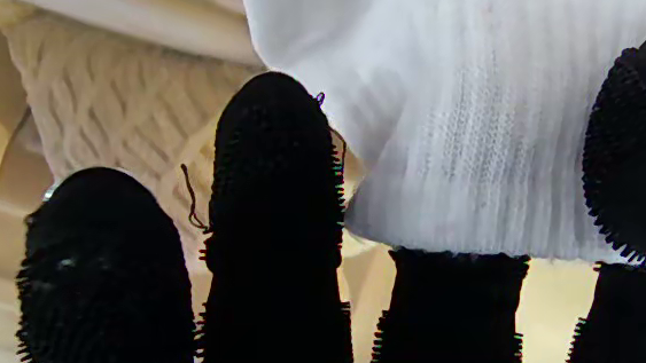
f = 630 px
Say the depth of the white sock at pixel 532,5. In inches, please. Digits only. 3.7
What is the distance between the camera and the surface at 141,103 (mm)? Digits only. 474
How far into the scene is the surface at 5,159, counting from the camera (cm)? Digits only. 43.2
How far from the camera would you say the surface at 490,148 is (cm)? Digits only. 9.5
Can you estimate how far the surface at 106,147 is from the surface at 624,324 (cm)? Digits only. 41.9
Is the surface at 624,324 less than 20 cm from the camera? yep
